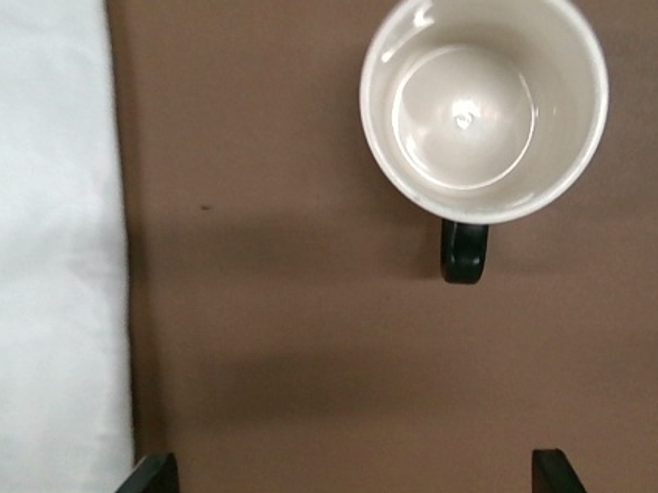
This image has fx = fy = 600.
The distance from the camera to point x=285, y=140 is 32.3 centimetres.
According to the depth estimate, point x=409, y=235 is 31.7 centimetres from the camera.
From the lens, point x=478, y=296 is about 31.5 centimetres away.
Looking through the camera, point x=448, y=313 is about 31.8 centimetres away.
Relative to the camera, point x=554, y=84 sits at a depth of 26.1 centimetres.
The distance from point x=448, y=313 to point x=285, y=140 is 12.6 centimetres.
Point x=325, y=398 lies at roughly 33.4 centimetres from the camera.
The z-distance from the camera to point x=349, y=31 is 31.1 centimetres.
